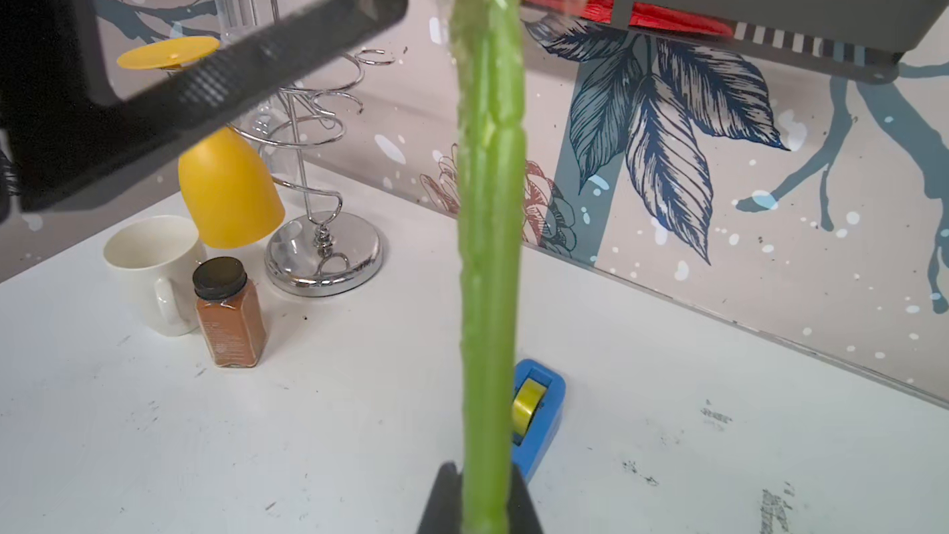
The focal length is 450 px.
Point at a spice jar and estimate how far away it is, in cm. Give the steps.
Pixel: (230, 319)
Edges: (216, 257), (241, 366)
Size in pixels = √((241 - 216)² + (366 - 257)²) = 112 px
Actual size ≈ 10.8 cm
Depth = focal length · actual size / size in pixels = 450 · 10.8 / 112 = 43.4 cm
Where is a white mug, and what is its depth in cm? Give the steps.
Pixel: (136, 246)
Edges: (141, 220), (186, 332)
Size in pixels = √((186 - 141)² + (332 - 220)²) = 121 px
Actual size ≈ 11.8 cm
Depth = focal length · actual size / size in pixels = 450 · 11.8 / 121 = 43.9 cm
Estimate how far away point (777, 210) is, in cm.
53.8
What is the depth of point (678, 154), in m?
0.56
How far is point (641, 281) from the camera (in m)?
0.66
